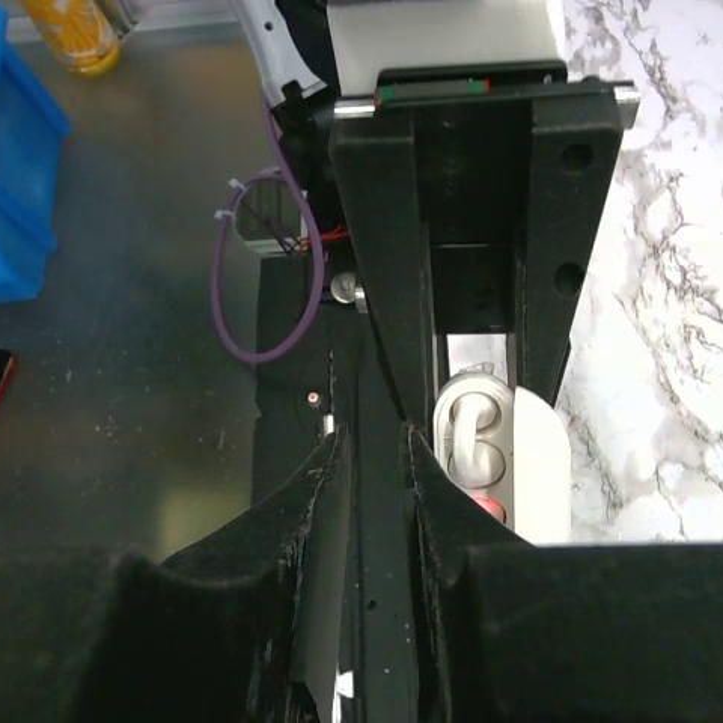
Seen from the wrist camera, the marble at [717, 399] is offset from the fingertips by two hundred fifty-two millimetres right.
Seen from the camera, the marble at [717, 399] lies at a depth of four hundred fifty-one millimetres.
